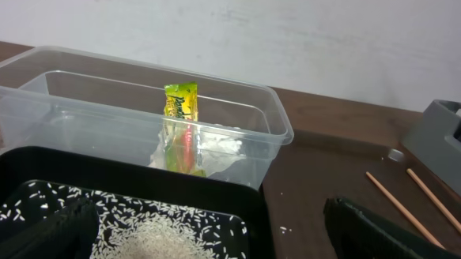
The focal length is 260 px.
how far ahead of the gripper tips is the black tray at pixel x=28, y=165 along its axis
Around 14.4 cm to go.
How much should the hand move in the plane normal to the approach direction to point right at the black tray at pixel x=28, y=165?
The in-plane displacement from the gripper axis to the black tray at pixel x=28, y=165 amounts to 18.8 cm left and 8.6 cm down.
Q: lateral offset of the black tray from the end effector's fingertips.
18.8 cm left to line up with the black tray.
